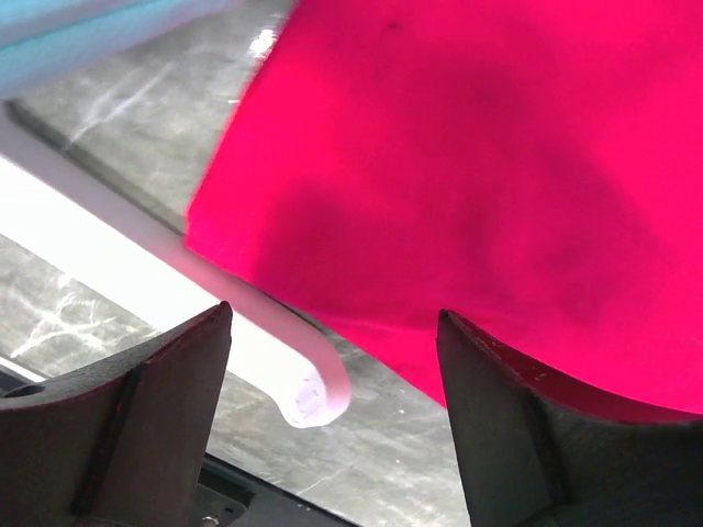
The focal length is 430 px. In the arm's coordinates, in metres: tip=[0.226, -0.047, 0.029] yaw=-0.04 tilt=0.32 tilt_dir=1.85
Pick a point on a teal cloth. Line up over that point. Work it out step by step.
Teal cloth: at (52, 37)
Where the gripper would land: (340, 282)
Gap right in the image ≈ -0.078 m
Gap up in the image ≈ 0.084 m
Image right, in the arm's axes = (cos(yaw), sin(yaw)) = (cos(-0.04), sin(-0.04)) = (0.999, -0.040)
Image up, in the arm's axes = (-sin(yaw), cos(yaw)) = (0.040, 0.999)
Move = gap right × image right + gap up × image up = -0.078 × (0.999, -0.040) + 0.084 × (0.040, 0.999) = (-0.075, 0.087) m
New position = tip + move = (0.226, -0.047) + (-0.075, 0.087) = (0.151, 0.040) m
Distance to move = √((-0.075)² + 0.087²) = 0.115 m
Lined up already (within 0.02 m)? 0.115 ≥ 0.02, so no
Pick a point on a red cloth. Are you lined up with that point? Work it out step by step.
Red cloth: at (489, 159)
Where the gripper would land: (340, 282)
Gap right in the image ≈ 0.047 m
Gap up in the image ≈ 0.052 m
Image right, in the arm's axes = (cos(yaw), sin(yaw)) = (cos(-0.04), sin(-0.04)) = (0.999, -0.040)
Image up, in the arm's axes = (-sin(yaw), cos(yaw)) = (0.040, 0.999)
Move = gap right × image right + gap up × image up = 0.047 × (0.999, -0.040) + 0.052 × (0.040, 0.999) = (0.049, 0.050) m
New position = tip + move = (0.226, -0.047) + (0.049, 0.050) = (0.275, 0.003) m
Distance to move = √(0.049² + 0.050²) = 0.070 m
Lined up (within 0.02 m)? 0.070 ≥ 0.02, so no
